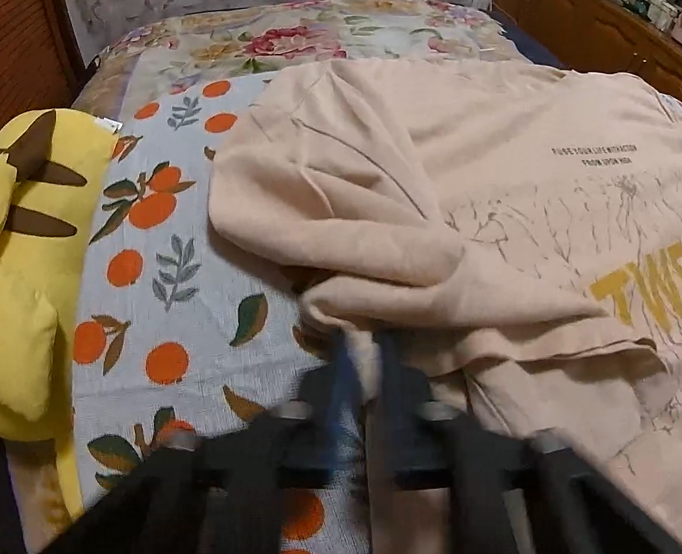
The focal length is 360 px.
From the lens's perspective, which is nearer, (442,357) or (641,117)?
(442,357)

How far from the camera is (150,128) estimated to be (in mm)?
194

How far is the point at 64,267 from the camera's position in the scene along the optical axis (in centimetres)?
28.6

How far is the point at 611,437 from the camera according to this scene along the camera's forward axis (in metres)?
0.098

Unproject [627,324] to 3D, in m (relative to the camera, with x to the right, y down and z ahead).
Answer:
(0.128, 0.024, 0.125)

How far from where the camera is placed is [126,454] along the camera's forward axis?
0.106 metres

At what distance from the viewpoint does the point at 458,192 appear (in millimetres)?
167

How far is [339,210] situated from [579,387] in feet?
0.390

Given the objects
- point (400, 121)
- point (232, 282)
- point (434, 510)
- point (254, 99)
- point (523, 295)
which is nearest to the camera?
point (434, 510)

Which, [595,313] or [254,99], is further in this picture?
[254,99]

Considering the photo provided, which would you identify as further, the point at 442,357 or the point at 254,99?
the point at 254,99

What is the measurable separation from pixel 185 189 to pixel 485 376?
160 millimetres

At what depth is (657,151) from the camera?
20.3 centimetres

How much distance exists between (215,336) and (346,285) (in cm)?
5.4

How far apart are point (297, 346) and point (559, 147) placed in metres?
0.196

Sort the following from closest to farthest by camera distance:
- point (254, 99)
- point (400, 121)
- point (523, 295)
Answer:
point (523, 295)
point (400, 121)
point (254, 99)

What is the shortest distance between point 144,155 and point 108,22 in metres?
1.893

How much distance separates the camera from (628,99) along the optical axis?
0.240m

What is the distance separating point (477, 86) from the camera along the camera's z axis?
8.65 inches

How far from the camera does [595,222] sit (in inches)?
6.15

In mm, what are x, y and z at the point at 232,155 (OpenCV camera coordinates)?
(-55, -60, 169)

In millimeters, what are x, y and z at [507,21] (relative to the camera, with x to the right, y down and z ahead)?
(634, -985, 1031)

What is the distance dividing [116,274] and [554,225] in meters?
0.209
